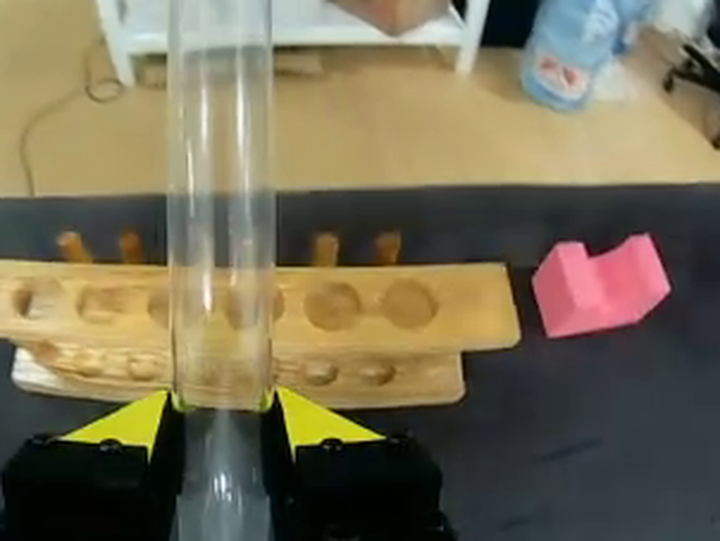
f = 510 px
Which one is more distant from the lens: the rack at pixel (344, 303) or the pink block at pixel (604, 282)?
The pink block

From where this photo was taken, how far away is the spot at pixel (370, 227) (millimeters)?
317 mm

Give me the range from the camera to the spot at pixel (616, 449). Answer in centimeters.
26.1 cm

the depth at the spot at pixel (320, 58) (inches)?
61.6 in

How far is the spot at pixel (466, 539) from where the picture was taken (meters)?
0.229 m

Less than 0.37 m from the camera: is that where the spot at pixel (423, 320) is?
Yes

